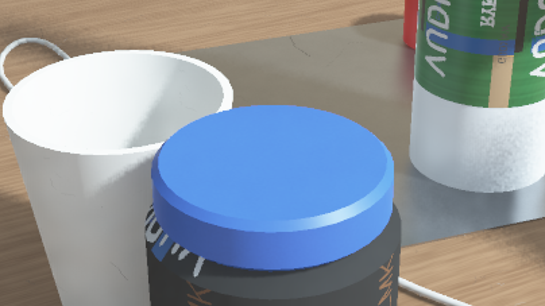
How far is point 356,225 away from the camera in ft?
0.855

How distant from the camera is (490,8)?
1.324 ft

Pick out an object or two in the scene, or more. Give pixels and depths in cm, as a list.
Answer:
- cup (103,185): 31.9 cm
- jar (273,282): 26.0 cm

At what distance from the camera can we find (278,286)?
0.853 feet

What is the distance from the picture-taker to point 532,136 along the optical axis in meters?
0.436

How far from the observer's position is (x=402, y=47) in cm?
57.2

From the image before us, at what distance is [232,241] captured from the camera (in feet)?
0.839

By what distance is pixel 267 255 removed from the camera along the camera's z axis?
0.256 meters
